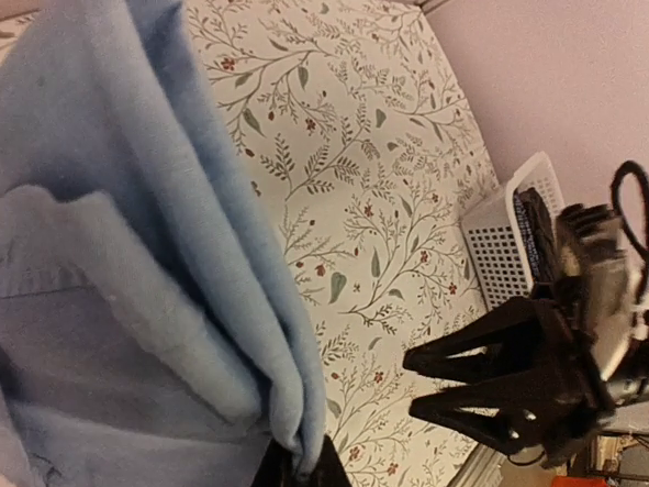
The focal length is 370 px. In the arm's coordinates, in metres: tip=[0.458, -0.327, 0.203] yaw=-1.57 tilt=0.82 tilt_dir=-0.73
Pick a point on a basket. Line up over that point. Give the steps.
Basket: pixel (490, 225)
Going straight down, the gripper lands at: (144, 358)
Gap right in the image ≈ 0.405 m
Gap up in the image ≈ 0.141 m
Image right, in the arm's axes = (cos(yaw), sin(yaw)) = (cos(-1.57), sin(-1.57)) = (0.001, -1.000)
Image up, in the arm's axes = (-sin(yaw), cos(yaw)) = (1.000, 0.001)
Move = gap right × image right + gap up × image up = 0.405 × (0.001, -1.000) + 0.141 × (1.000, 0.001) = (0.141, -0.405) m
New position = tip + move = (0.458, -0.327) + (0.141, -0.405) = (0.599, -0.732) m
Length of the move = √(0.141² + (-0.405)²) = 0.429 m
Lined up to begin with (within 0.02 m)? 0.429 ≥ 0.02, so no
